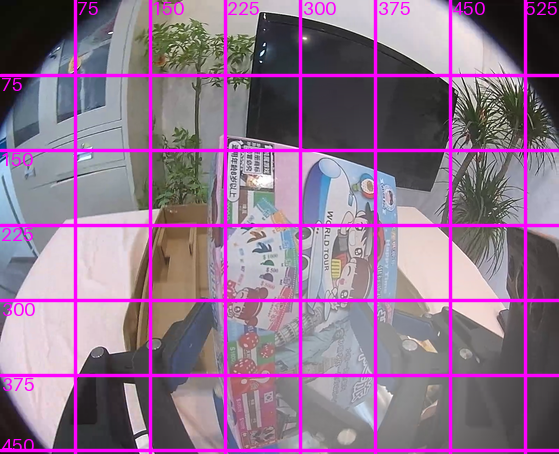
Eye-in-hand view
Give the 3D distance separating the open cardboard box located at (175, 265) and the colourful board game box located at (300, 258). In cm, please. 30.7
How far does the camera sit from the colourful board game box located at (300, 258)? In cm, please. 10.1
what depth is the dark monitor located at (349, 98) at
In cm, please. 69.1
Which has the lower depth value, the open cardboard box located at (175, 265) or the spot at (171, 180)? open cardboard box located at (175, 265)
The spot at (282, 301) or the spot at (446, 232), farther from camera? spot at (446, 232)
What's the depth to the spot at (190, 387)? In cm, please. 19.4
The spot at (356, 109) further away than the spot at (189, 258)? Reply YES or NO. YES
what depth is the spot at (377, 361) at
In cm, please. 7.0
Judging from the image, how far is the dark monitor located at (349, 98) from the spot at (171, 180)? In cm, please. 83.7
